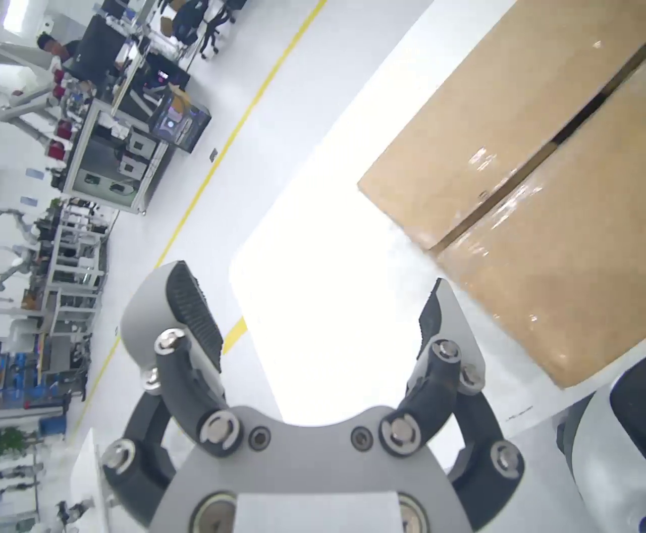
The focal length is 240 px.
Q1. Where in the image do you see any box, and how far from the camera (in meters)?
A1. (529, 203), 0.17 metres

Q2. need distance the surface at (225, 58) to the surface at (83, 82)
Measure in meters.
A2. Looks like 1.43 metres.

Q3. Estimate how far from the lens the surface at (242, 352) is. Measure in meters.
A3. Roughly 1.48 metres.

